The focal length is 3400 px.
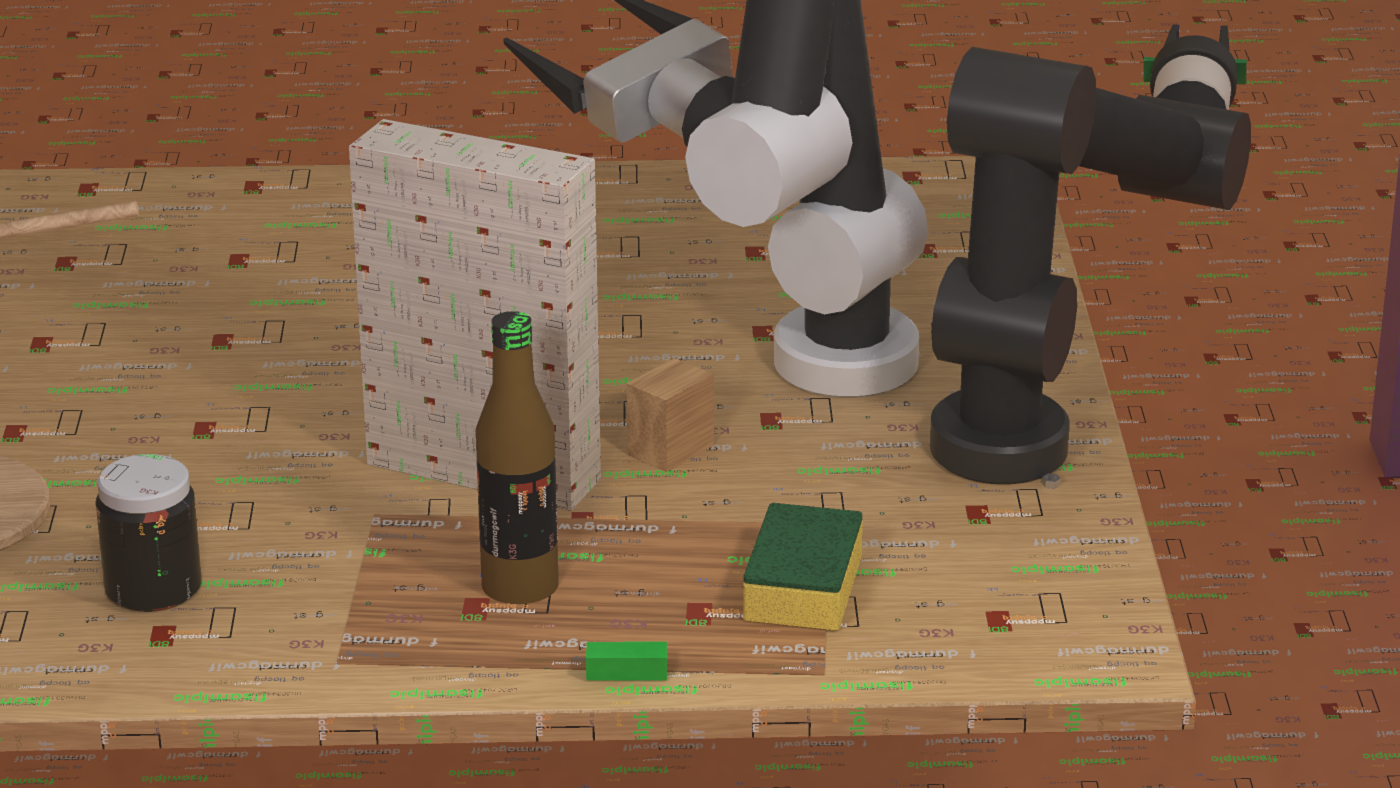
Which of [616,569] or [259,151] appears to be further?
[259,151]

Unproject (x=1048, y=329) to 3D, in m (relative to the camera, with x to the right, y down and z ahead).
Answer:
(0.279, -0.052, 2.720)

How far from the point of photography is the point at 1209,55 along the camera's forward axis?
3.059 meters

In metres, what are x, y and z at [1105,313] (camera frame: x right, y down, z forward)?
(0.536, -0.106, 4.494)

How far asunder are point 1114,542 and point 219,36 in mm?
2919

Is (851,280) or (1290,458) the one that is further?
(1290,458)

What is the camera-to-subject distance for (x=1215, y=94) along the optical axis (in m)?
3.016

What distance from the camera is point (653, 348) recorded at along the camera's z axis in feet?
9.810

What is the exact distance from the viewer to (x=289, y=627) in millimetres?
2595

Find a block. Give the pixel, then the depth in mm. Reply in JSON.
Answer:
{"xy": [626, 661], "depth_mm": 2519}

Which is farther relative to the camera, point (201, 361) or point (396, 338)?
point (201, 361)

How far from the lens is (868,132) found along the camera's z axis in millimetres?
2842

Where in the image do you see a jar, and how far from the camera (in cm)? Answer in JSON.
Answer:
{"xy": [148, 533], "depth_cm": 257.4}

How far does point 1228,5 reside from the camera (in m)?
5.426

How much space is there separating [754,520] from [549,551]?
20.0cm

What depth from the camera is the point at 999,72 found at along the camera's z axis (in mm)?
2668

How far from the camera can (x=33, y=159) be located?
16.163 feet

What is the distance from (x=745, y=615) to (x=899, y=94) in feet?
8.586

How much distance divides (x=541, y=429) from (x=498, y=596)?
147mm
